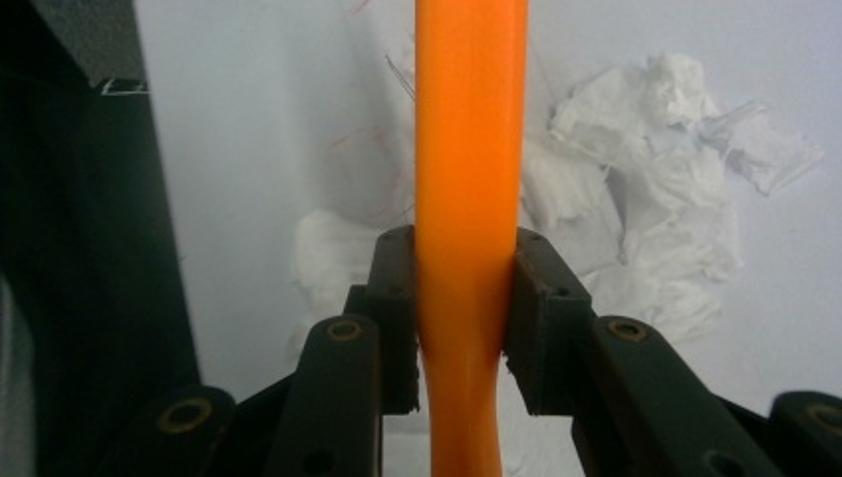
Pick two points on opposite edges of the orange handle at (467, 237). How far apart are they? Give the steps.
Physical span: about 2.1 cm
Endpoints: (418, 237), (515, 238)
Apparent span = sqrt((515 - 418)^2 + (238 - 237)^2) = 97 px
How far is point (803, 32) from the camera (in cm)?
23.5
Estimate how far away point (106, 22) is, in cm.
99.9
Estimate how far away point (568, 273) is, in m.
0.084
